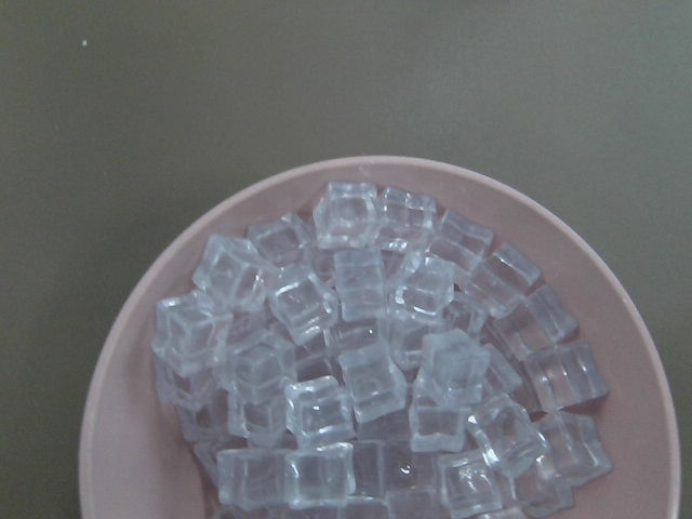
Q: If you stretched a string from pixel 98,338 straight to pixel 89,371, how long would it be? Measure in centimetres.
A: 1.7cm
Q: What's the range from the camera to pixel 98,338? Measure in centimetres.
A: 26.0cm
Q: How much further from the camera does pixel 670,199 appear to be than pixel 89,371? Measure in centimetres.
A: 5.9cm
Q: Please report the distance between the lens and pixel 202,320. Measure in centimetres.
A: 18.9cm
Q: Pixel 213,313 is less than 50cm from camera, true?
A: yep
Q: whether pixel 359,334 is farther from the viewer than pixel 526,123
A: nope
